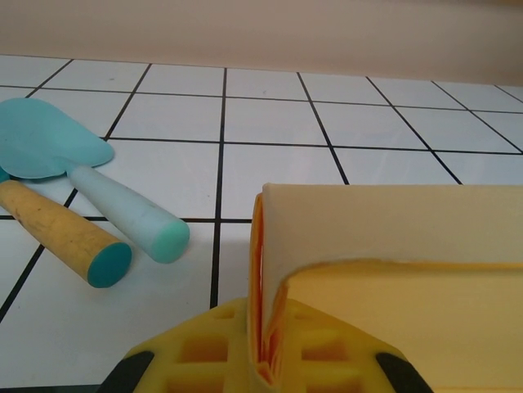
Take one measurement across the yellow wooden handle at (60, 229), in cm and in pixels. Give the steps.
True span ≈ 2.2 cm
Edge pixels: (49, 249), (72, 212)
Span in pixels = sqrt((72 - 49)^2 + (249 - 212)^2) = 44 px
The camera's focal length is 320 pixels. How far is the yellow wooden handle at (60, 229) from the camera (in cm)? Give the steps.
Depth = focal length * true span / span in pixels = 320 * 2.2 / 44 = 16.0 cm
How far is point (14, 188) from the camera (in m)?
0.193
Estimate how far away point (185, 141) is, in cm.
28.5
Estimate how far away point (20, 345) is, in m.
0.141
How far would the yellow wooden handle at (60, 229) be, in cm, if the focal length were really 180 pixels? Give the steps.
Depth = focal length * true span / span in pixels = 180 * 2.2 / 44 = 9.0 cm
